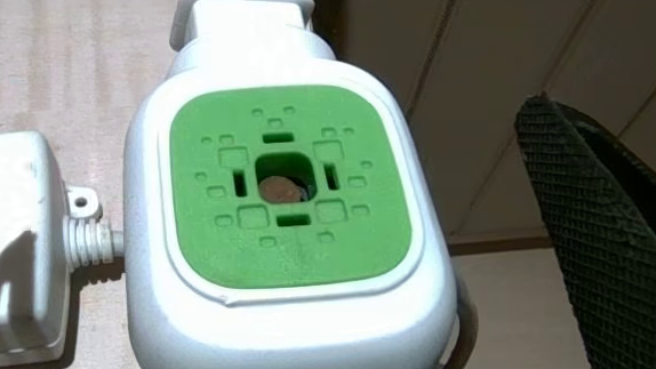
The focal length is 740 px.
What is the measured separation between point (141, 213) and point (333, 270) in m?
0.034

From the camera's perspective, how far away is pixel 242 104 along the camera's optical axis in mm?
135

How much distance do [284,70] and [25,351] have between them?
0.340ft

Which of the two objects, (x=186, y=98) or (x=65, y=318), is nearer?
(x=186, y=98)

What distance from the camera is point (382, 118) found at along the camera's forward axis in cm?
13.8

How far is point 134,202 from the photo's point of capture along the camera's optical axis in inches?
4.96

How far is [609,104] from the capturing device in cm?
81.9

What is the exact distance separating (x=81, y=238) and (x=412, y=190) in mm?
105

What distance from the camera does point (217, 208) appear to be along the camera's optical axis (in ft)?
0.409

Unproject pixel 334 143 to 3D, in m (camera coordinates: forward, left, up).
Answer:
(0.134, -0.001, 0.008)

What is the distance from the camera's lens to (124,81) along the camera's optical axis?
0.242 m

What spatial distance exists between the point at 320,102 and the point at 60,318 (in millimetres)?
96

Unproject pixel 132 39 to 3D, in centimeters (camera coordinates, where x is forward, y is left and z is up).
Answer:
(25.2, 7.0, 5.3)

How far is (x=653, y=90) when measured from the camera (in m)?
0.808

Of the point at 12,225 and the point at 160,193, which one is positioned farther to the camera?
the point at 12,225

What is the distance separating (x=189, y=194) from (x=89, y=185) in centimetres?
10.4

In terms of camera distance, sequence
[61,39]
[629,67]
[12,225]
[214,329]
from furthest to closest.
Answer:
[629,67] → [61,39] → [12,225] → [214,329]

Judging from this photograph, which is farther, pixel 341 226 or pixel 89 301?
pixel 89 301

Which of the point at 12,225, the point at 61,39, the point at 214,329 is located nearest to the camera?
the point at 214,329

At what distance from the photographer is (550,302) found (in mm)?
1135

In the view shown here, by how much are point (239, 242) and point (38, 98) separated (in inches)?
5.60

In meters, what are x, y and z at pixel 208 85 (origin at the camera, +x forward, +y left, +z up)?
(0.136, 0.023, 0.019)

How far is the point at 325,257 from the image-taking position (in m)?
0.123
